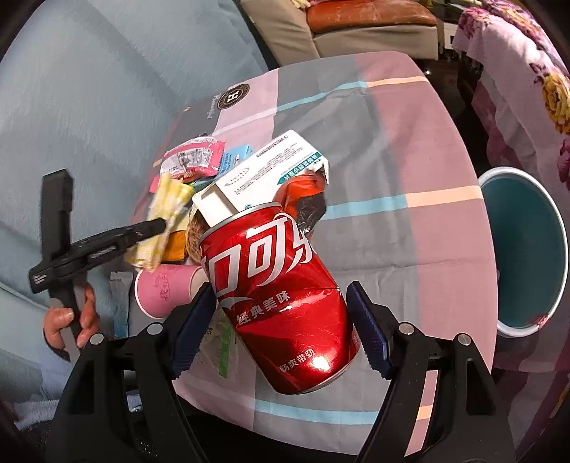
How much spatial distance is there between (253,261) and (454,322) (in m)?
0.18

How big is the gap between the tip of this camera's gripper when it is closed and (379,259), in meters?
0.11

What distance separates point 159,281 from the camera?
20.4cm

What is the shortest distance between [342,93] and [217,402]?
0.46 metres

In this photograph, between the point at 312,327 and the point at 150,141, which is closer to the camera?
the point at 312,327

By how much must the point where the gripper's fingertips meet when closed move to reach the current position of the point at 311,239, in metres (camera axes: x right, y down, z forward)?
(0.029, -0.026, 0.093)

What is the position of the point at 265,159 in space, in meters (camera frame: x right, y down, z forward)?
(-0.017, -0.075, 0.224)

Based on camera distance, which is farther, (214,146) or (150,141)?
(150,141)

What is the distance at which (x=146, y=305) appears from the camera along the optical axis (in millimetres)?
207

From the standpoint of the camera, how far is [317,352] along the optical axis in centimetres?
8.5

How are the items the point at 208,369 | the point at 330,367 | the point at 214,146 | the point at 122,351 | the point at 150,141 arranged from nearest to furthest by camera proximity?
the point at 122,351, the point at 330,367, the point at 208,369, the point at 214,146, the point at 150,141

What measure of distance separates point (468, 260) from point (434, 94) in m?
0.24

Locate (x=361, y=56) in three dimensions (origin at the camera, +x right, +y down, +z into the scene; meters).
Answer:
(0.153, -0.332, 0.301)

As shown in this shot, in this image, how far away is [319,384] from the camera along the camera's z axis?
81 mm

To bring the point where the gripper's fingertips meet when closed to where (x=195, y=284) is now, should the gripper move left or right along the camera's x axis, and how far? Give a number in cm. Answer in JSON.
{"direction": "left", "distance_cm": 8.7}

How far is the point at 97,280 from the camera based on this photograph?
327 millimetres

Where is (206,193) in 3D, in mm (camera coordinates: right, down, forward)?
(-82, -39, 227)

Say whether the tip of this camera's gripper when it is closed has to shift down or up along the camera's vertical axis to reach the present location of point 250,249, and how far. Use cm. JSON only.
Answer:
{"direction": "up", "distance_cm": 2.8}

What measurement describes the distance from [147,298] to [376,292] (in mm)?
238

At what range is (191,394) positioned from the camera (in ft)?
0.69

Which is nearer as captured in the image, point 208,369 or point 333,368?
point 333,368

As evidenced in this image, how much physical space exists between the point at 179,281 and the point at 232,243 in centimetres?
13.7

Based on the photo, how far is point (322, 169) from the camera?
21.9 cm

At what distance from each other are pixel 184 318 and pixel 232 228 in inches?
1.86

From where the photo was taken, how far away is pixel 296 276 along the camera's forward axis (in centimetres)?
9.9

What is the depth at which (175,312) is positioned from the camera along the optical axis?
8.5 centimetres

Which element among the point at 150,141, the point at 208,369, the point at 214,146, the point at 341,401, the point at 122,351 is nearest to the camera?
the point at 122,351
